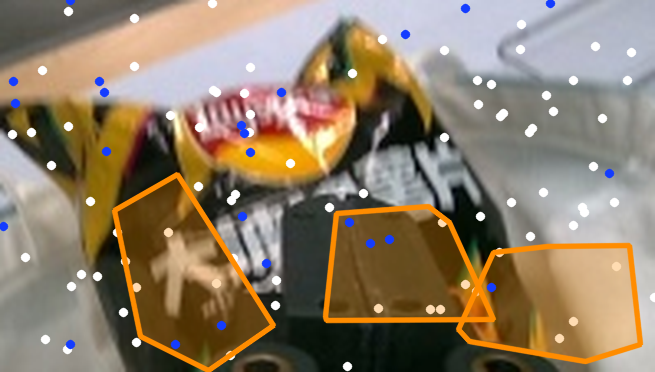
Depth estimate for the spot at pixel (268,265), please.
20.7 cm.
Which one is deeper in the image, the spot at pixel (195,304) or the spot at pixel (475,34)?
The spot at pixel (475,34).
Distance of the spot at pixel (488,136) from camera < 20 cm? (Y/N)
N.
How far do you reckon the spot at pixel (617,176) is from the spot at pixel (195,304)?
21.2 cm.
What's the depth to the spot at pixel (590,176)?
33.0 cm.
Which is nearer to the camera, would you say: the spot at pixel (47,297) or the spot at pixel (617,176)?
The spot at pixel (47,297).
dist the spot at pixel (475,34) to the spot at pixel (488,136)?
19.6 cm.
